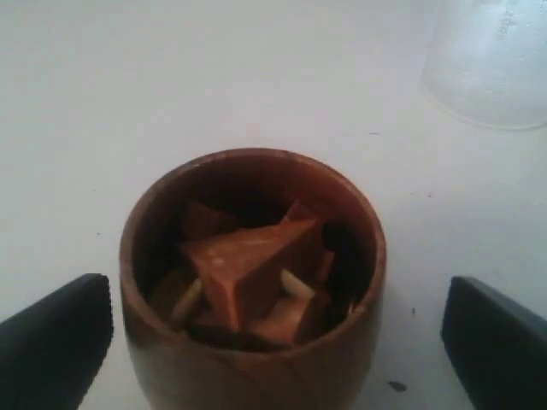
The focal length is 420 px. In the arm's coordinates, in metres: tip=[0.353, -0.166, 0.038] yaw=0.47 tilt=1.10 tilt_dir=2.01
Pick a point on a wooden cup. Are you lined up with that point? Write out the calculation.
Wooden cup: at (256, 359)
Spot straight below the gripper: (278, 298)
Gap right in the picture ≈ -0.006 m
Gap up in the picture ≈ -0.025 m
Picture right, in the arm's axes = (cos(yaw), sin(yaw)) = (cos(0.47), sin(0.47)) = (0.892, 0.453)
Picture up, in the arm's axes = (-sin(yaw), cos(yaw)) = (-0.453, 0.892)
Move = gap right × picture right + gap up × picture up = -0.006 × (0.892, 0.453) + (-0.025) × (-0.453, 0.892) = (0.006, -0.025) m
Goal = tip + move = (0.353, -0.166) + (0.006, -0.025) = (0.359, -0.191) m
Distance to move = √(0.006² + (-0.025)²) = 0.026 m
Lined up (within 0.02 m)? 0.026 ≥ 0.02, so no
